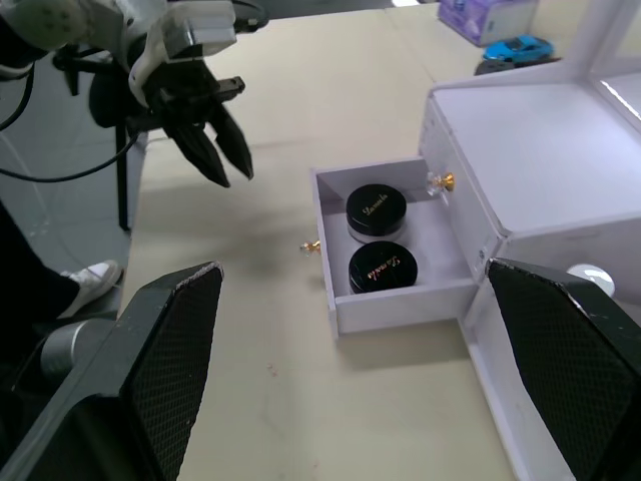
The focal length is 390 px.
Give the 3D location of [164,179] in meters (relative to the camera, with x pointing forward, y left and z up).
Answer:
(0.445, 0.178, 0.064)

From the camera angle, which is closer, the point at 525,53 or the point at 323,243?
the point at 323,243

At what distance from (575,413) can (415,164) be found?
1.005ft

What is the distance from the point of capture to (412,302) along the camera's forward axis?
11.04 inches

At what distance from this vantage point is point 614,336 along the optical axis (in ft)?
0.207

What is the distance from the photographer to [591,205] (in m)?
0.230

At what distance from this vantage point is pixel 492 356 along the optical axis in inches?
10.47

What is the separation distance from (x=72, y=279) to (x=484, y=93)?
1.226 meters

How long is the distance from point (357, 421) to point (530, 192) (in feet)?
0.624

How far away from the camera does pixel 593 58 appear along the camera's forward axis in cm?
31.2

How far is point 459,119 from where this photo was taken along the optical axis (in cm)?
29.2

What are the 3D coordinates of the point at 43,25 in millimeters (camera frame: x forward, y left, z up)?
(315, 225, 170)

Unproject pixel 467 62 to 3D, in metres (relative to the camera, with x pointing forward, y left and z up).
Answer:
(0.585, -0.218, 0.259)

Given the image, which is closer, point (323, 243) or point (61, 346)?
point (323, 243)

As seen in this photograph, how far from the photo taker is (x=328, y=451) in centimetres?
26.3

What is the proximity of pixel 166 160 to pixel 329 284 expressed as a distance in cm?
29.1

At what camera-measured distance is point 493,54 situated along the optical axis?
0.576m

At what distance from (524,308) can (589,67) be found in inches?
12.82

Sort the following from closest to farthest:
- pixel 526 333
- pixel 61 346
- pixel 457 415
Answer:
pixel 526 333
pixel 457 415
pixel 61 346

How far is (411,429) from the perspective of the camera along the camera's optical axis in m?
0.269

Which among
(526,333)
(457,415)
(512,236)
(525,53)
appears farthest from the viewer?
(525,53)

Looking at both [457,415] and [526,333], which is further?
[457,415]

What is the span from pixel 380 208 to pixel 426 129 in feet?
0.250
